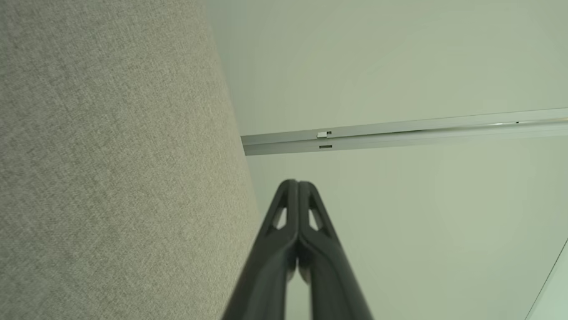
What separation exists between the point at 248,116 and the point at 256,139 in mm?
65

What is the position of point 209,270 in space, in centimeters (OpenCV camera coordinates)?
(-6.7, 10.0, 27.3)

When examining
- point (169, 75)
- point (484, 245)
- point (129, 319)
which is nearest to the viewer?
point (129, 319)

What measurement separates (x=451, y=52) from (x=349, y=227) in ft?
1.780

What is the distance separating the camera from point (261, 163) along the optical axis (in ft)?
2.716

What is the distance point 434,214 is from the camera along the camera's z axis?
850mm

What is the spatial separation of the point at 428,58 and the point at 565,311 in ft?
3.639

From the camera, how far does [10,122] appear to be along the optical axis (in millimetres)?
120

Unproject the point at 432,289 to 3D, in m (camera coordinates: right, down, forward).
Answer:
(0.516, 0.448, 1.030)

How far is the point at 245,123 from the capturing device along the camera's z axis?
0.764 metres

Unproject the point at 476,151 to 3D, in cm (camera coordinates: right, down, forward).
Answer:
(46.2, -2.0, 72.7)

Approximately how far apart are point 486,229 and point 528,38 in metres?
0.526

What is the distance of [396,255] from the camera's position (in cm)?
96.2

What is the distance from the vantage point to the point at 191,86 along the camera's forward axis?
0.893ft

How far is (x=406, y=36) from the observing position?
605mm

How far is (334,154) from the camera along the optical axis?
2.573ft

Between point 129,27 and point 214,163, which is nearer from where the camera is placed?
point 129,27

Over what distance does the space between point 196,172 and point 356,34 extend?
488mm

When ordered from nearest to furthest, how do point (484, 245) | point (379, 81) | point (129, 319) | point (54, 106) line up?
point (54, 106)
point (129, 319)
point (379, 81)
point (484, 245)

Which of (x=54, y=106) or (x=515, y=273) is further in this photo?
(x=515, y=273)

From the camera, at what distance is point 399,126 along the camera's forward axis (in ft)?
2.326

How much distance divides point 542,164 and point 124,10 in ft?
2.974

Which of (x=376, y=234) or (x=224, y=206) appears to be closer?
(x=224, y=206)
